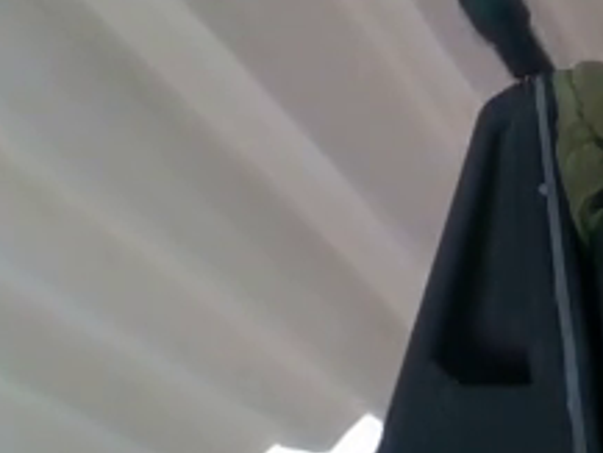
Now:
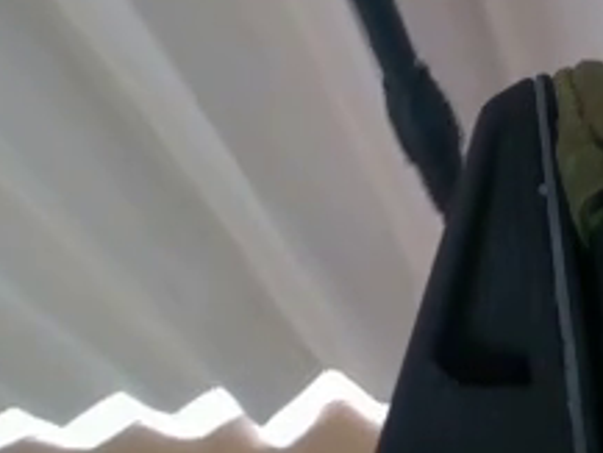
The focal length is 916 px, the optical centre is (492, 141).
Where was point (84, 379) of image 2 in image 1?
[236, 434]
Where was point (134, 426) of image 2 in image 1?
out of view
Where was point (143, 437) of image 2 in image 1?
out of view
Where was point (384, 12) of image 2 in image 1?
out of view
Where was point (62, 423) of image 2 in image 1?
out of view
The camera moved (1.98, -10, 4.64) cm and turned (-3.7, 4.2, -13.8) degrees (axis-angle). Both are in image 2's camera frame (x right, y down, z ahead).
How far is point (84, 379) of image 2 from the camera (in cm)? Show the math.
Same point in image 1: (236, 434)
Lens distortion: small
Without the rotation = (236, 434) rotated by (3.7, -4.2, 13.8) degrees = (111, 300)
Parallax in y = 300 - 379 = -79 px
Pixels from centre = 300 - 141 = 159 px
Depth = (focal length * move down - pixels from centre * move ahead) / parallax = (916 * (-10) - 159 * 4.64) / (-79) = (-9160 - 737.76) / (-79) = -9897.76 / (-79) = 125.3 cm
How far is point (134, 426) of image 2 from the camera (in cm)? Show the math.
Same point in image 1: out of view, so can't triangulate
Depth by eye: about 139.4 cm
